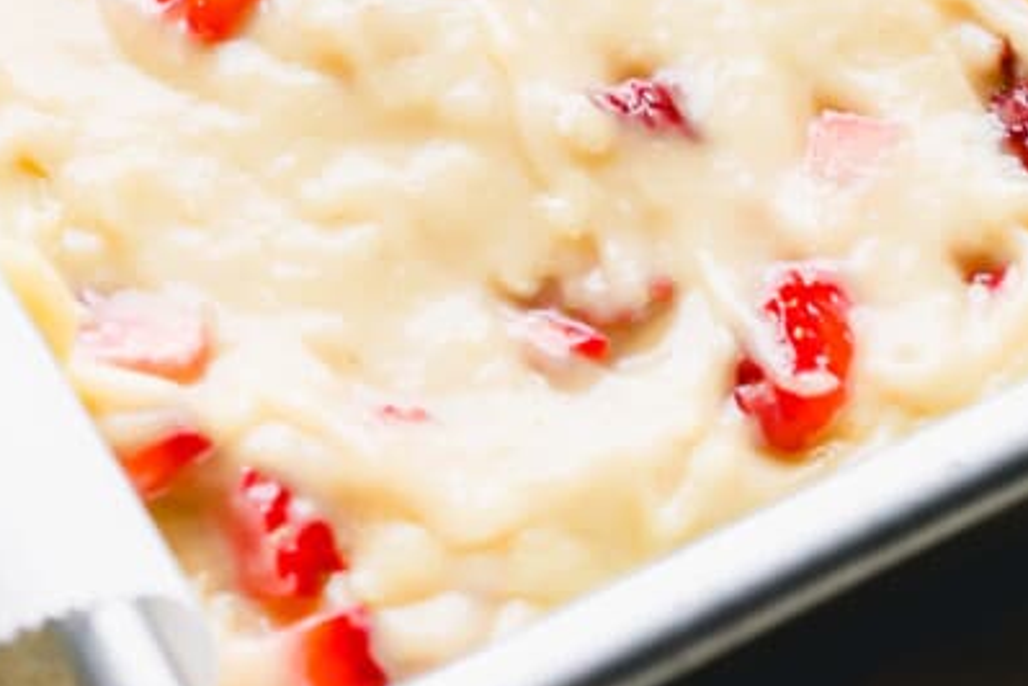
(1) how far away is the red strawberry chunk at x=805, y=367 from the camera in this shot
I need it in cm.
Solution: Roughly 35.0 centimeters.
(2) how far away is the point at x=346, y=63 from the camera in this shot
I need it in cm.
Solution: Roughly 36.6 centimeters.
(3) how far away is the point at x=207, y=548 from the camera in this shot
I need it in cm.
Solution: Roughly 34.1 centimeters.
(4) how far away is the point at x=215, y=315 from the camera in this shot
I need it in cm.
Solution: Roughly 35.2 centimeters.
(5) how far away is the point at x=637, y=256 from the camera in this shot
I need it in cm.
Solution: Roughly 35.9 centimeters.
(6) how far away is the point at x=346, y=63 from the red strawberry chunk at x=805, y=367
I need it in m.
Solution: Somewhere around 0.051 meters.
